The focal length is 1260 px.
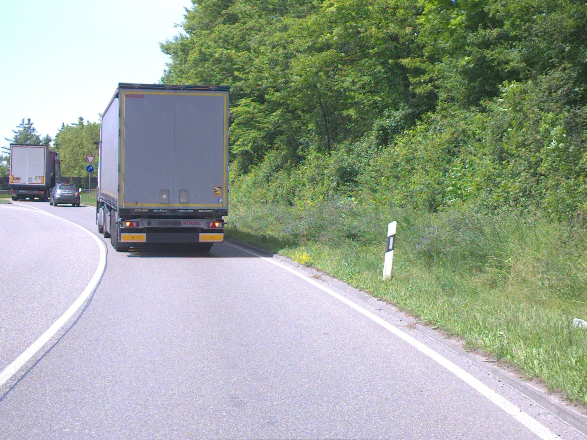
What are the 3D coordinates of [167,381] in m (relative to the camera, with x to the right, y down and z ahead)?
(-1.02, 1.31, 10.24)

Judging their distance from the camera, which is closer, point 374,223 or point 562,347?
point 562,347

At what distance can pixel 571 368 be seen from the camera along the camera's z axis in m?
9.41

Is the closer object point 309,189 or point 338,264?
point 338,264

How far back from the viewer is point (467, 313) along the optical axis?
13708mm

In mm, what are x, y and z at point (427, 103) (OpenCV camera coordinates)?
(4148, -3572, 38898)

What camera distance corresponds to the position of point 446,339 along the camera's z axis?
12834 millimetres

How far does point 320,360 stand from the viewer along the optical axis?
11503 millimetres

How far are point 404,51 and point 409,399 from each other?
29884 mm

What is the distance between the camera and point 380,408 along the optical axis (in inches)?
354

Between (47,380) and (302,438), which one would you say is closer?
(302,438)

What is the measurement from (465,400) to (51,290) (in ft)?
36.2

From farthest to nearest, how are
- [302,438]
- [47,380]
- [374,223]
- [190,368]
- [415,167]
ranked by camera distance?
[415,167], [374,223], [190,368], [47,380], [302,438]

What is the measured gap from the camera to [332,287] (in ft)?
66.2

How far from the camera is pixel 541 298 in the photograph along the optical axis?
55.0 feet

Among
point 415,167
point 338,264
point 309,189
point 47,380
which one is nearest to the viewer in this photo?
point 47,380

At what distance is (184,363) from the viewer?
1126 centimetres

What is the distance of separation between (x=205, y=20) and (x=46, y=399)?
66.0 metres

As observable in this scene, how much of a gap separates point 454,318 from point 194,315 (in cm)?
360

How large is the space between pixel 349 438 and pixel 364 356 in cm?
383

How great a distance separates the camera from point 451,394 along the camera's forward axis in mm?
9477

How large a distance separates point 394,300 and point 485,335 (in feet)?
15.4

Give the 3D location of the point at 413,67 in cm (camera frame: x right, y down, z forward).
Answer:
(374, -474, 3927)
